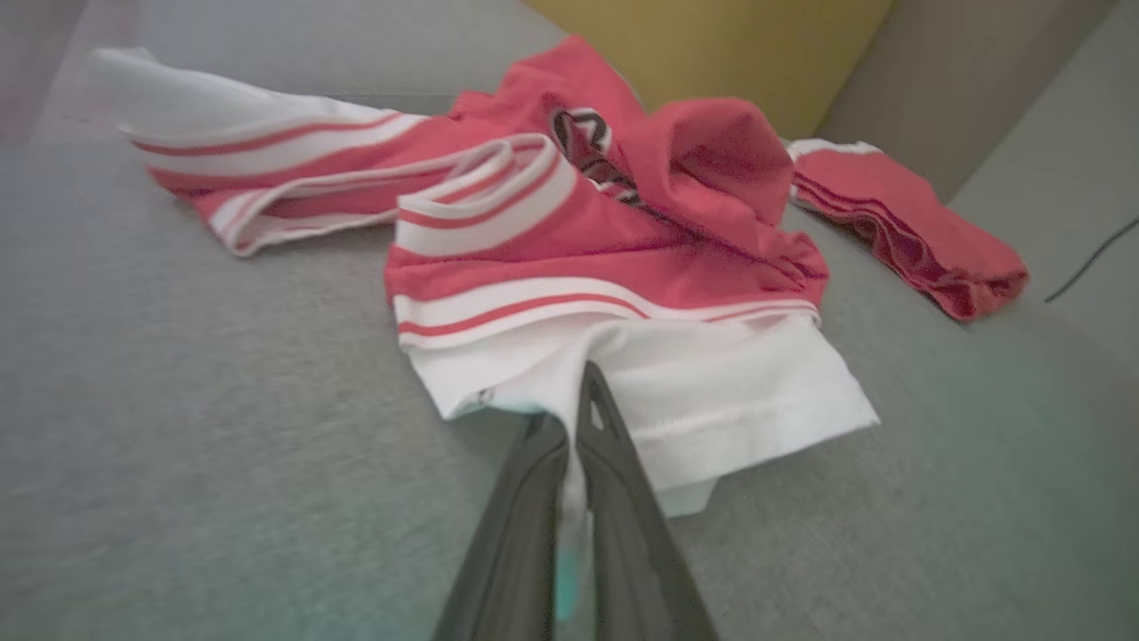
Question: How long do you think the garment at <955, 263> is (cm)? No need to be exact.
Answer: Approximately 19 centimetres.

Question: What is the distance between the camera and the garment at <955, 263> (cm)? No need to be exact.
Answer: About 26 centimetres from the camera.

